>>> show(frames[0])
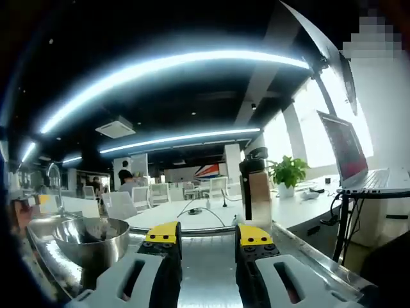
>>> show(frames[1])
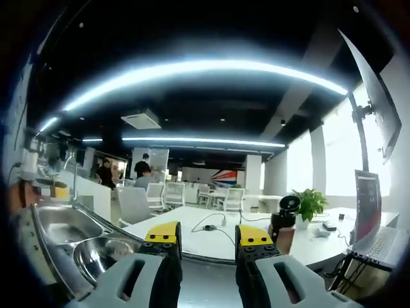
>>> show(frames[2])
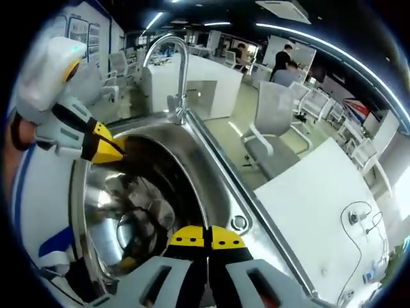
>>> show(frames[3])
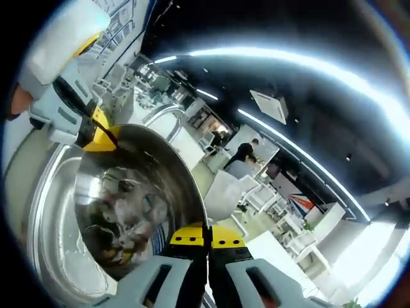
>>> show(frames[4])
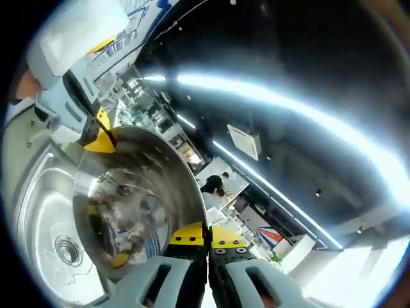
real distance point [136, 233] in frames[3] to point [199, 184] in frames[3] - 9 feet
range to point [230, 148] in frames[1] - 16 feet
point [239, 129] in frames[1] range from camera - 13 feet
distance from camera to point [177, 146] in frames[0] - 16 feet
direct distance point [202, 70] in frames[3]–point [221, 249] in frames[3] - 16 feet
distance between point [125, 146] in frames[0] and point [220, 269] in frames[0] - 17 feet
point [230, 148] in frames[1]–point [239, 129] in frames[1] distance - 3 feet
